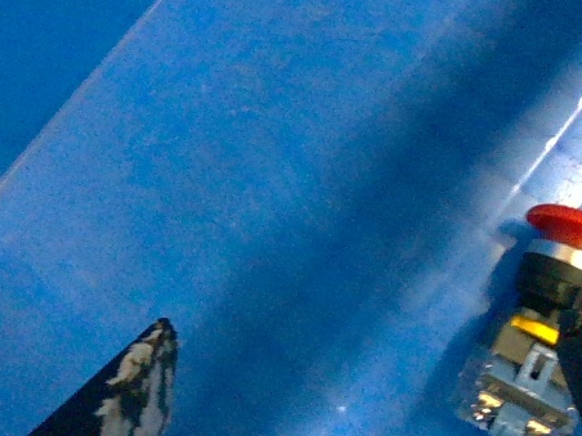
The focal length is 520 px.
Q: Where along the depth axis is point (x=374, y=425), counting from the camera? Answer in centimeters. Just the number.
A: 20.4
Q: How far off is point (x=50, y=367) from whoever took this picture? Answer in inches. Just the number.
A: 9.3
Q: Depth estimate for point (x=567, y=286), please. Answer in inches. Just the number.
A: 6.5
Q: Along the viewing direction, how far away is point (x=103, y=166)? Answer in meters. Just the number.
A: 0.251
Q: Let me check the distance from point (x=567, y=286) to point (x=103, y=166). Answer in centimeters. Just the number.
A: 20.4
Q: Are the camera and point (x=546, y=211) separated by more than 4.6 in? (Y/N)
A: Y
